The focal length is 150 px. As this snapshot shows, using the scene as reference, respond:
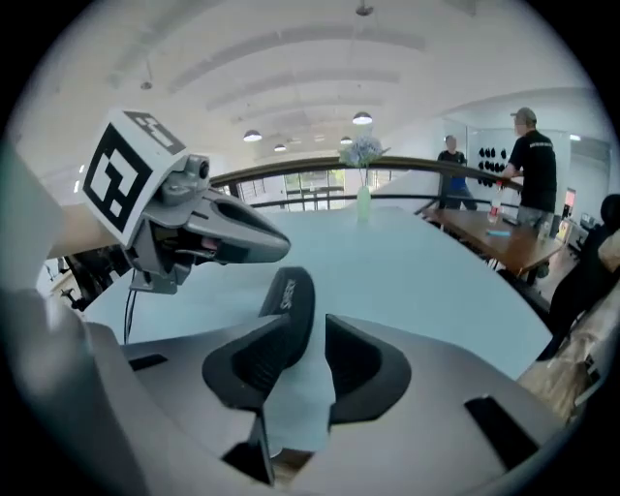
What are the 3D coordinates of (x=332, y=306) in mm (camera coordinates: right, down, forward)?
(37, 103, 224)

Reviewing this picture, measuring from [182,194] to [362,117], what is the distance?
4671 millimetres

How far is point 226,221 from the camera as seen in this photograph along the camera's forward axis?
115mm

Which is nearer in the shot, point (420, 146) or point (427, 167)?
point (427, 167)

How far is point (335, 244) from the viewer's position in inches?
15.98

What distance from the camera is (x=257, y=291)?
26.9 cm

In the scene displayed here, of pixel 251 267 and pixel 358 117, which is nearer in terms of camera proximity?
pixel 251 267

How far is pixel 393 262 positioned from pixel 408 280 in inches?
2.50

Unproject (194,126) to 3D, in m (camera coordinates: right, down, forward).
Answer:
(-3.289, -3.321, 2.805)

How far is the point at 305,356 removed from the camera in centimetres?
15.6

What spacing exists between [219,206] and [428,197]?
1.154 metres

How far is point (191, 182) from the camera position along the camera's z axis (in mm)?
100

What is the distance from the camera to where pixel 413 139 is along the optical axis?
10.102ft

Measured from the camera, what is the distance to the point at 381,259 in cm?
32.2

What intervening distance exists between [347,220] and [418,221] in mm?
293

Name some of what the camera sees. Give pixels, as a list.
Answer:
- case [290, 290]

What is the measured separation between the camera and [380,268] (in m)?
0.293

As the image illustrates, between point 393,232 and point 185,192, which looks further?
point 393,232
